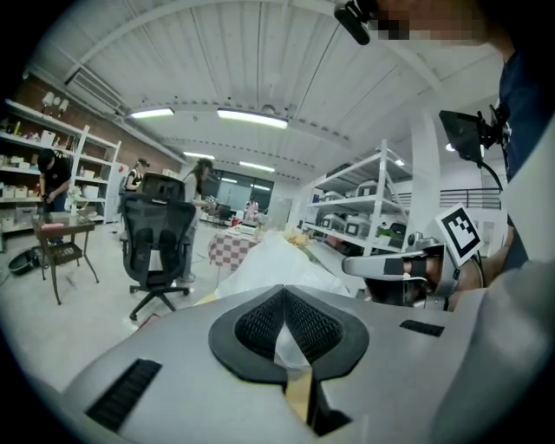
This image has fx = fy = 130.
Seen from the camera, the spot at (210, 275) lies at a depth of 1.73 meters.
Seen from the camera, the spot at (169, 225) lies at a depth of 0.77 meters.
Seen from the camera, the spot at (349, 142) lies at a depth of 2.34 meters.
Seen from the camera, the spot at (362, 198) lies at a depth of 1.21 meters.
